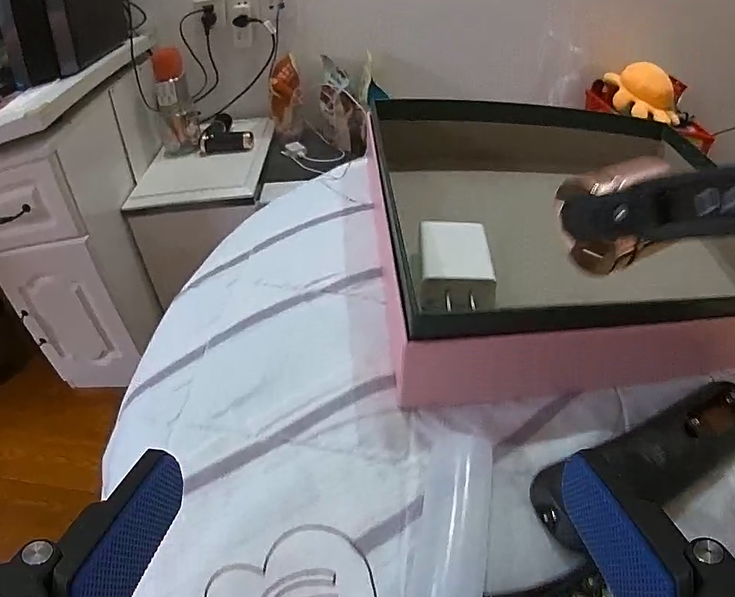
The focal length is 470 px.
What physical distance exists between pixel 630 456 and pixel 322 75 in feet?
3.673

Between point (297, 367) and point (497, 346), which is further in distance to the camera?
point (297, 367)

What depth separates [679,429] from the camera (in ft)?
0.589

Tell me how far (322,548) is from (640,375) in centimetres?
17.6

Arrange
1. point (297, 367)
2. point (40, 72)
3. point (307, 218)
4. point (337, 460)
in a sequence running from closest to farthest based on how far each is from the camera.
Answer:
1. point (337, 460)
2. point (297, 367)
3. point (307, 218)
4. point (40, 72)

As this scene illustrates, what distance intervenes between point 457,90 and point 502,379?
1.084 m

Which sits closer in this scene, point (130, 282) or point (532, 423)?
point (532, 423)

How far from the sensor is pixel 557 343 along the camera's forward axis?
0.610 feet

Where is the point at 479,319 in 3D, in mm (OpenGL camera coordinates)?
(43, -8, -177)

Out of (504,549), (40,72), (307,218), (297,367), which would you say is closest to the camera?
(504,549)

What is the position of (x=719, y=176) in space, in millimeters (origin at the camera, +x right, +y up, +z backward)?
(90, 33, -91)

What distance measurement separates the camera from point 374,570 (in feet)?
0.496

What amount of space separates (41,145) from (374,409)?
73.3 cm

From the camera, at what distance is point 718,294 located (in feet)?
0.859

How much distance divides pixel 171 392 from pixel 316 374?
0.243ft

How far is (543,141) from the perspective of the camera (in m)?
0.359

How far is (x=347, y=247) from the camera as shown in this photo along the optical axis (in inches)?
11.49

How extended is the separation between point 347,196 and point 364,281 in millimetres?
95

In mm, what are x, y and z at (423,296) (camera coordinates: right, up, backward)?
(29, 1, -240)

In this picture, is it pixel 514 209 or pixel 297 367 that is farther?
pixel 514 209

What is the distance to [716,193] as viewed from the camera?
9.3 cm

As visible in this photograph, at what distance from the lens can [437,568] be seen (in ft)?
0.500

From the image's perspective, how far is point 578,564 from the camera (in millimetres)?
148
